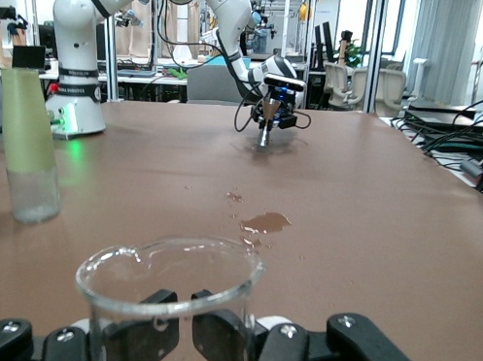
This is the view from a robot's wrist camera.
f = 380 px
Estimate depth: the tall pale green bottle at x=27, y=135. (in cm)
about 55 cm
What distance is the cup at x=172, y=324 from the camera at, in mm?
about 98 mm
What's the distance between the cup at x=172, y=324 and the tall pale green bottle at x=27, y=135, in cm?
about 53 cm
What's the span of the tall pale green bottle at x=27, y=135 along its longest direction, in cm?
about 23 cm
